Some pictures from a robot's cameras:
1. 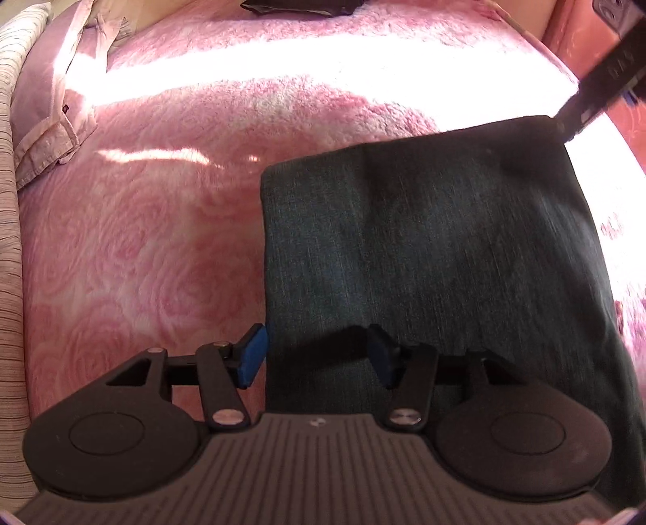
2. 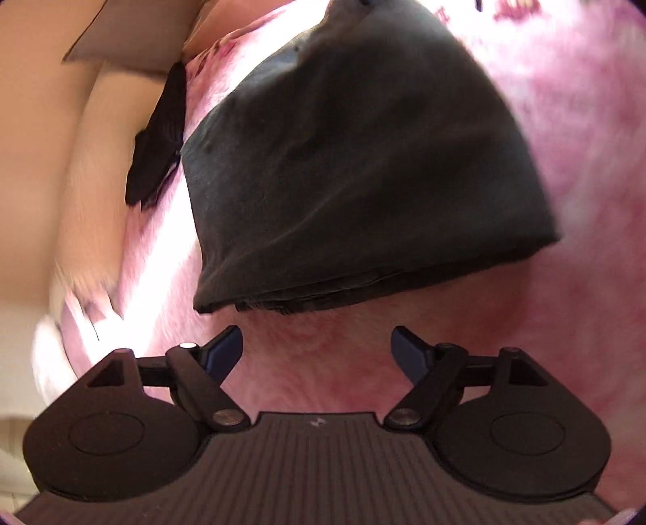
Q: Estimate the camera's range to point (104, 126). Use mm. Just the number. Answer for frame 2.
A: 672
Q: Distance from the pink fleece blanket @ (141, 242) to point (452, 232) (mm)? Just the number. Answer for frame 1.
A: 278
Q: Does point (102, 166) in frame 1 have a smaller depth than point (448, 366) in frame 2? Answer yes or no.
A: No
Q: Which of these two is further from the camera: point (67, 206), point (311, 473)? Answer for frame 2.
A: point (67, 206)
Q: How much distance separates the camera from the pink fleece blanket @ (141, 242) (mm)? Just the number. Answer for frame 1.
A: 265
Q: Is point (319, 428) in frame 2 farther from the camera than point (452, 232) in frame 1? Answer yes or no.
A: No
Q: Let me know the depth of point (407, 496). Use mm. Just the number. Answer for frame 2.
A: 41
